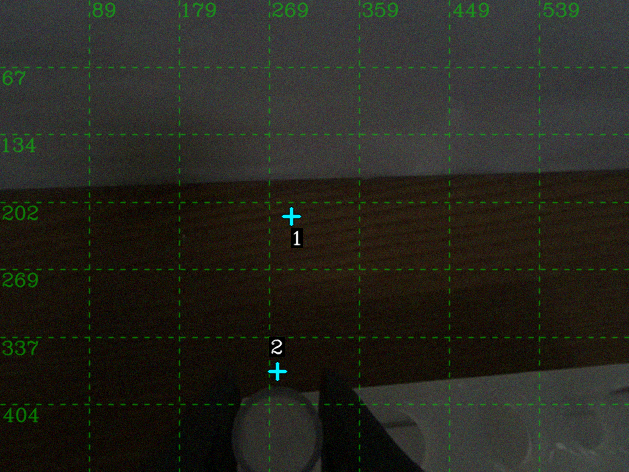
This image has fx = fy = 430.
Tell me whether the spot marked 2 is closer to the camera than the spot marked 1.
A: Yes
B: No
A
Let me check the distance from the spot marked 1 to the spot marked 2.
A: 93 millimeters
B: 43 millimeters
A
